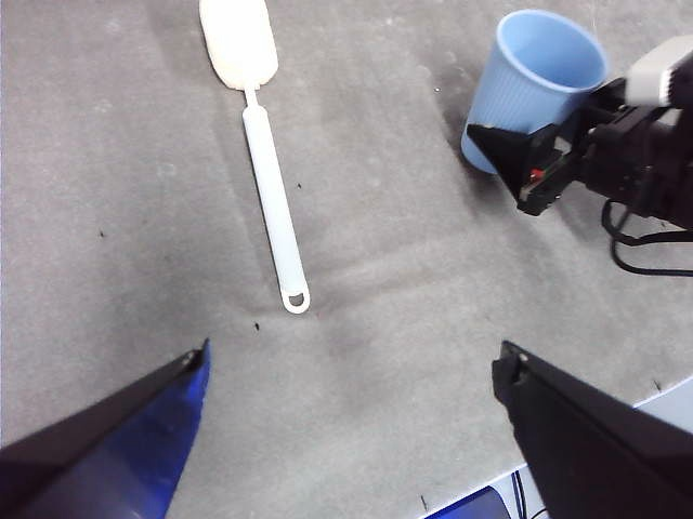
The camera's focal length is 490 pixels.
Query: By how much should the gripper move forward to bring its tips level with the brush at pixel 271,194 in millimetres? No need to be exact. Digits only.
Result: 243
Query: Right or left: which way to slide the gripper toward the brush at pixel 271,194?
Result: left
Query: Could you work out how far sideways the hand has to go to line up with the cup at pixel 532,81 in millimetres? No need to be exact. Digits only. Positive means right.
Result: 122
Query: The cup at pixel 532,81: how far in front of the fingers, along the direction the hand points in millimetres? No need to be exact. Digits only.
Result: 247
